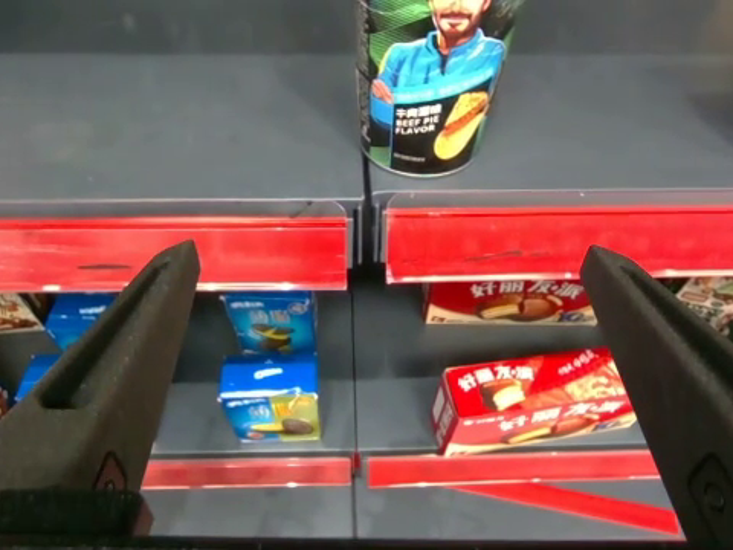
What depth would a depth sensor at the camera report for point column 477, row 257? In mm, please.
256 millimetres
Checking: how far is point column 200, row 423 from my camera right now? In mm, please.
545 millimetres
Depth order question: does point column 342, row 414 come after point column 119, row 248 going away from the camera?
yes
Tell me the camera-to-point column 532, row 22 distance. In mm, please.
344 millimetres
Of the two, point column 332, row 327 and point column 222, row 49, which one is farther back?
point column 332, row 327
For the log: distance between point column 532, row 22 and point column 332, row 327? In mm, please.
386 millimetres
